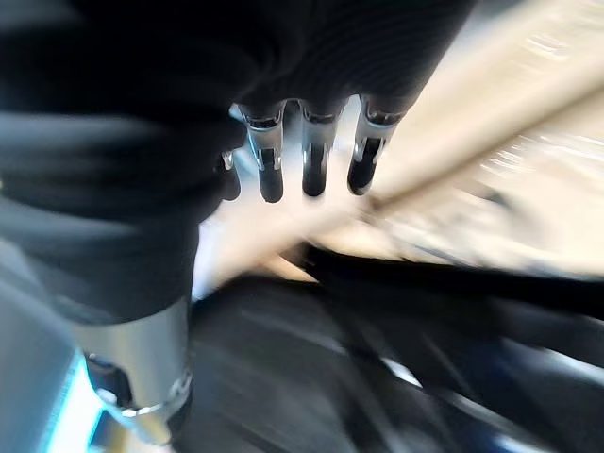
Question: Please estimate how far the spot at pixel (x=578, y=158) lies from the spot at pixel (x=111, y=310). Measure in mm. Roughly is fine. Tell me briefly.
Answer: distance from the spot at pixel (x=578, y=158) to the spot at pixel (x=111, y=310) is roughly 307 millimetres

Question: Give me the range from the camera to the spot at pixel (x=303, y=36). Measure in mm. Roughly is fine. Tell me briefly.
Answer: The camera is separated from the spot at pixel (x=303, y=36) by 61 millimetres.

Question: The spot at pixel (x=390, y=59) is how far from the camera (mm)? Roughly is fine. Tell me briefly.
Answer: The camera is separated from the spot at pixel (x=390, y=59) by 71 millimetres.

Question: How far does the spot at pixel (x=583, y=222) lie from the point of view of this shot (mm)? Roughly is fine. Tell me briefly.
Answer: The distance between the lens and the spot at pixel (x=583, y=222) is 210 millimetres.

Question: What's the camera's distance to the spot at pixel (x=578, y=158) (mm)? Roughly is fine. Tell me briefly.
Answer: The estimated depth of the spot at pixel (x=578, y=158) from the camera is 213 millimetres.

